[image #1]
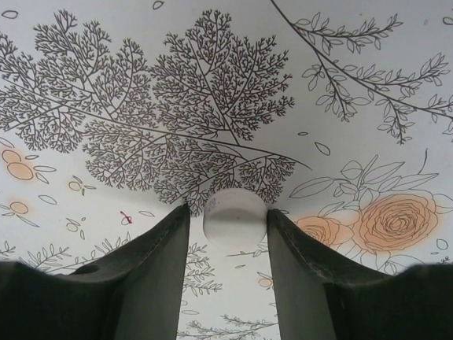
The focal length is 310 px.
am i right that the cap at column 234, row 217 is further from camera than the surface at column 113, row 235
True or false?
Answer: false
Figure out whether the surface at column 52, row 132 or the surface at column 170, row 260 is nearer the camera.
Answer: surface at column 170, row 260
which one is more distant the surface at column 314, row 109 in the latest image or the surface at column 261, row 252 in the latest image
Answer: surface at column 261, row 252 in the latest image
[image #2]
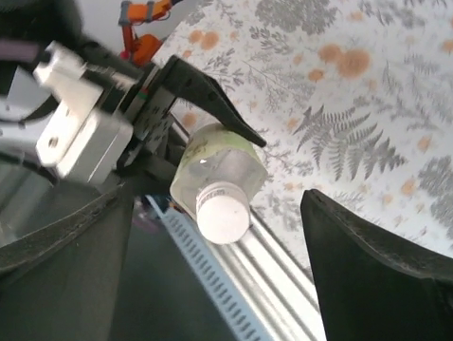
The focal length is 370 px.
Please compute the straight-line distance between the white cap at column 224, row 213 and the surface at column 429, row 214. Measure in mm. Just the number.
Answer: 333
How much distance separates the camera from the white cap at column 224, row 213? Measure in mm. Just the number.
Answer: 206
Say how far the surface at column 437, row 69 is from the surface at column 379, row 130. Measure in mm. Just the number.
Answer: 104
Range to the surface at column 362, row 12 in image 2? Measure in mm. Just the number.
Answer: 542
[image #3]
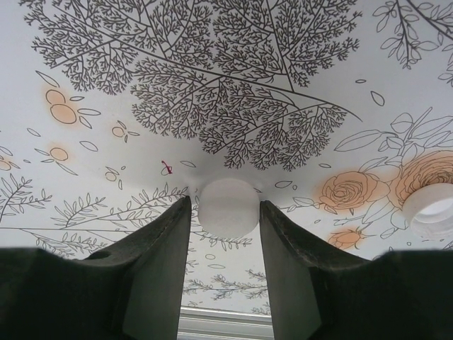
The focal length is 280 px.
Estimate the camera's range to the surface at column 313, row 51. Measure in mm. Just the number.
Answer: 104
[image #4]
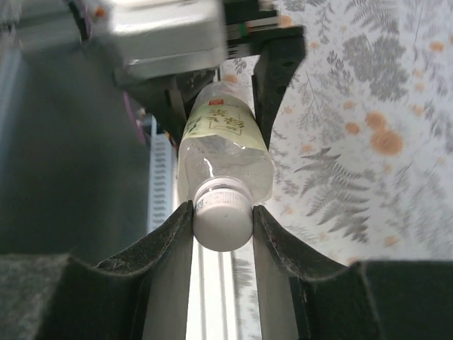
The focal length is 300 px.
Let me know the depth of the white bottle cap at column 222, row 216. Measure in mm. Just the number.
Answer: 122
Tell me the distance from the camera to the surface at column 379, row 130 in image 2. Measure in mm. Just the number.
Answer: 490
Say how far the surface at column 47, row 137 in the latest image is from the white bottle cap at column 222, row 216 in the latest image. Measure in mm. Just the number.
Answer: 593
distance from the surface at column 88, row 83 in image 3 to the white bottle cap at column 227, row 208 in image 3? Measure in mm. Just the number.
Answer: 82
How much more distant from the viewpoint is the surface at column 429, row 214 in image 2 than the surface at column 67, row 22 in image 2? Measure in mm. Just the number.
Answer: 200
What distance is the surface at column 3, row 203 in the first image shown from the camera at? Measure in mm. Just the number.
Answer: 154
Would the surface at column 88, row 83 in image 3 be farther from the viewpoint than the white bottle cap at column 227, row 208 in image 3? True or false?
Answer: false
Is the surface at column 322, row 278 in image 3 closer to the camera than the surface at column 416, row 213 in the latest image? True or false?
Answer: true
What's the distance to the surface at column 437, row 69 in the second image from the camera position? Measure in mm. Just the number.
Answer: 469
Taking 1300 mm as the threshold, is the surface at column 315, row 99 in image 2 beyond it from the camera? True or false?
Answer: false
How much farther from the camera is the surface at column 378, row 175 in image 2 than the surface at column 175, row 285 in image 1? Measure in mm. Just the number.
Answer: 367
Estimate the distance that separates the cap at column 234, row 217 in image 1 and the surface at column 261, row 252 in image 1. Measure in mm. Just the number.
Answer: 37
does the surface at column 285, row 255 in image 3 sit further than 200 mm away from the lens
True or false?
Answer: false
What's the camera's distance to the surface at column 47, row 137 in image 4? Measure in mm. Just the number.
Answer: 588
